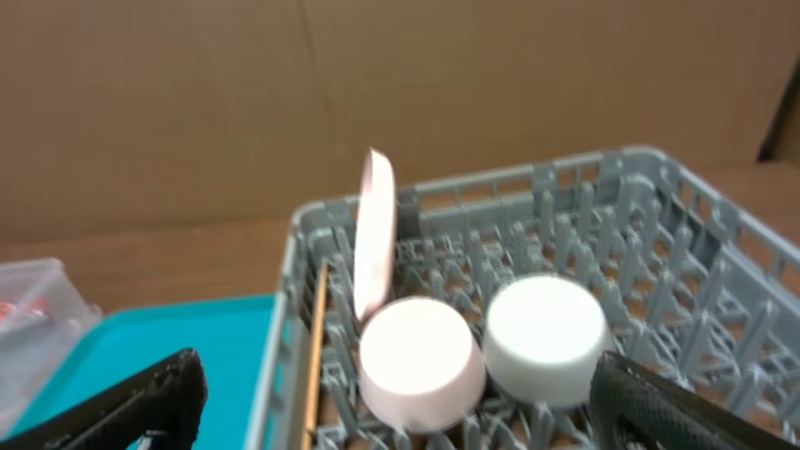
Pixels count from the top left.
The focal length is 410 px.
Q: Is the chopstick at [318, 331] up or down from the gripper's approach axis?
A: down
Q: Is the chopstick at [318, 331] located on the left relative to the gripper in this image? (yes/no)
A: Yes.
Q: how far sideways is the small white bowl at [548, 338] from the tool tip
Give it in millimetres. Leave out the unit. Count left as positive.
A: -121
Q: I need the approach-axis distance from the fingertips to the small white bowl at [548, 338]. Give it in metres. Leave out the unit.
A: 0.188
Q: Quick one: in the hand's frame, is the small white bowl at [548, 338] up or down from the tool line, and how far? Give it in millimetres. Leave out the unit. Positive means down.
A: 149
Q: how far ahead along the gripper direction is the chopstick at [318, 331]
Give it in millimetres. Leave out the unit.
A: 298
